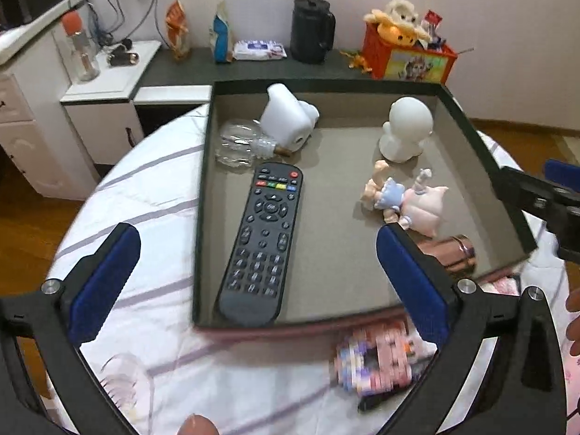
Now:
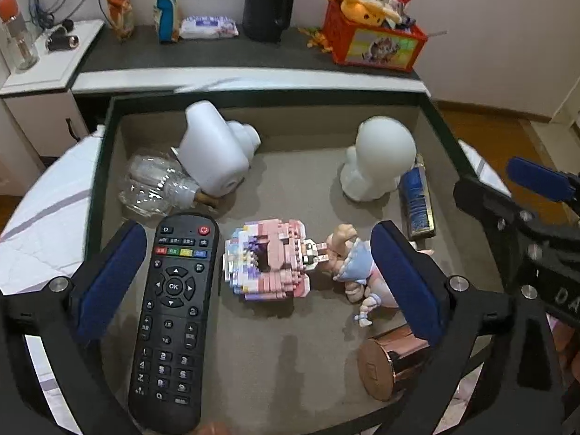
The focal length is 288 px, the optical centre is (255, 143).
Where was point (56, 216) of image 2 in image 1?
[155, 169]
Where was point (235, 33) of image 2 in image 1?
[284, 55]
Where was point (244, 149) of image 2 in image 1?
[310, 117]
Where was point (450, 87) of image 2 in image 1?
[484, 105]
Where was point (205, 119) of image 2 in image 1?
[281, 95]
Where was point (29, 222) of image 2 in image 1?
[129, 173]
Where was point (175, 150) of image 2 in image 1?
[256, 121]
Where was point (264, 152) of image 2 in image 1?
[321, 127]
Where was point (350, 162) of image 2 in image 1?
[386, 133]
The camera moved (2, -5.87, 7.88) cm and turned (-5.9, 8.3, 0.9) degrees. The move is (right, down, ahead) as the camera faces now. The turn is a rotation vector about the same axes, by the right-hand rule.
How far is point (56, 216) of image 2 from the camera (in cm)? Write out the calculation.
Match in image 1: (155, 169)
Lens distortion: too large to triangulate
Estimated depth: about 18.5 cm
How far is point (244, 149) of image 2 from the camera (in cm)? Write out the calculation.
Match in image 1: (310, 117)
Lens distortion: small
With the camera's turn undone = (310, 117) rotated by (5.9, -8.3, -0.9) degrees = (267, 87)
Shift in y = 87 - 149 = -62 px
Pixels from centre = 87 - 143 = -56 px
Depth = (focal length * move down - pixels from centre * move ahead) / shift = (288 * (-5.87) - (-56) * 7.88) / (-62) = (-1690.56 - (-441.28)) / (-62) = -1249.28 / (-62) = 20.1 cm
